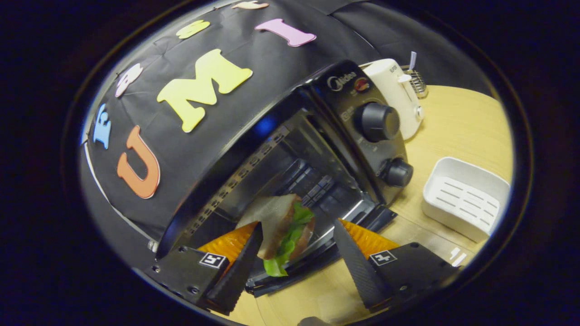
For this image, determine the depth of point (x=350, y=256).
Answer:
Around 8.0cm.
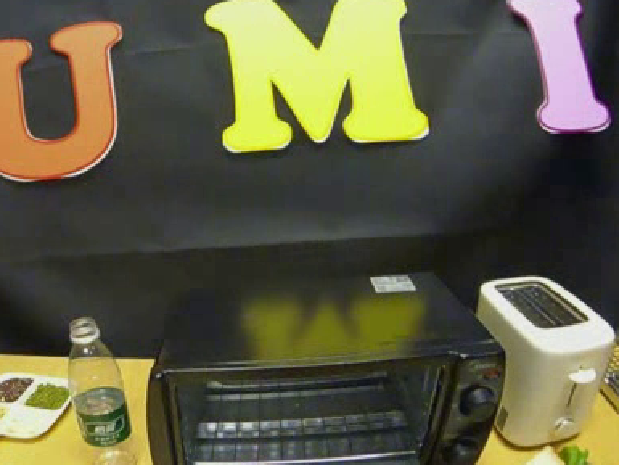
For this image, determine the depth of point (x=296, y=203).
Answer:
Around 82.6cm.
